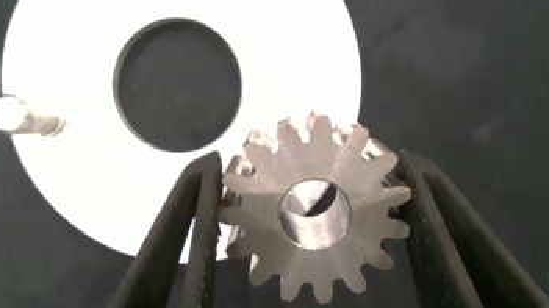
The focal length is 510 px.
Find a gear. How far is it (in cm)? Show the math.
Pixel: (276, 205)
Edges: (311, 283), (319, 116)
Apparent size = √((319 - 311)² + (283 - 116)²) = 167 px
Actual size ≈ 3.7 cm
Distance from the camera = focal length × actual size / apparent size = 510 × 3.7 / 167 = 11.3 cm
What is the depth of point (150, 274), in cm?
8.7
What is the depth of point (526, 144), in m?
0.20
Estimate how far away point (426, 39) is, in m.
0.20
